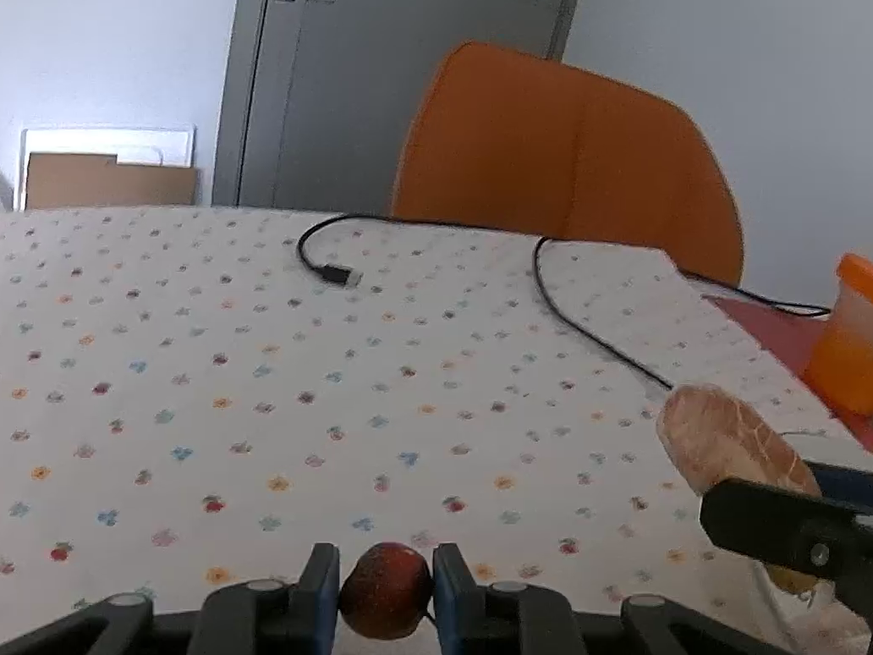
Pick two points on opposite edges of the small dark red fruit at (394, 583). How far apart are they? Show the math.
Actual span ≈ 2.3 cm
Edges: (361, 636), (415, 551)
Span in pixels = √((415 - 361)² + (636 - 551)²) = 101 px
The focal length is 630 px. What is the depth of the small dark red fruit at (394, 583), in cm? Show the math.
Distance = focal length · actual span / span in pixels = 630 · 2.3 / 101 = 14.3 cm
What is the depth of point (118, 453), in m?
0.227
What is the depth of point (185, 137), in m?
1.464
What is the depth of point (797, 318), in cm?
57.5
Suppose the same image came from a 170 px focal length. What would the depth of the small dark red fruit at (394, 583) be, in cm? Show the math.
Distance = focal length · actual span / span in pixels = 170 · 2.3 / 101 = 3.9 cm
